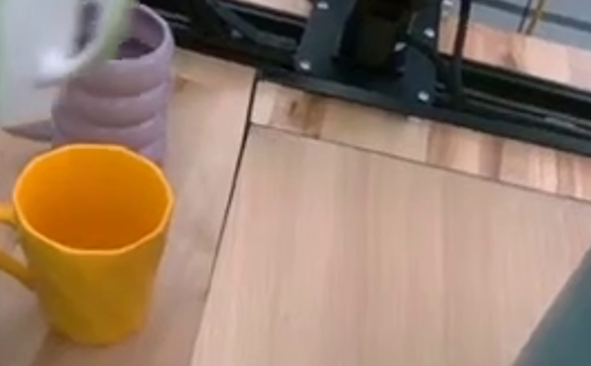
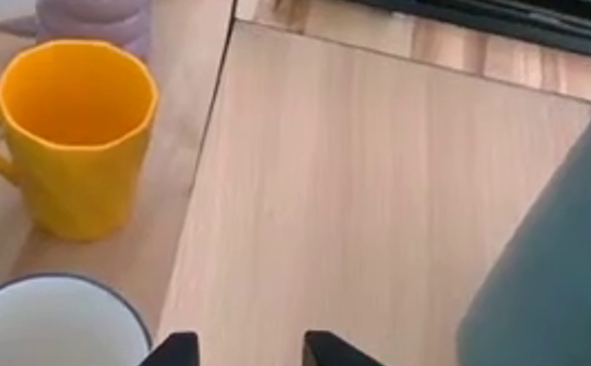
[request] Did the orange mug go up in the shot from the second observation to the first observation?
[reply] no
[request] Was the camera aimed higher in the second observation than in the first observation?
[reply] no
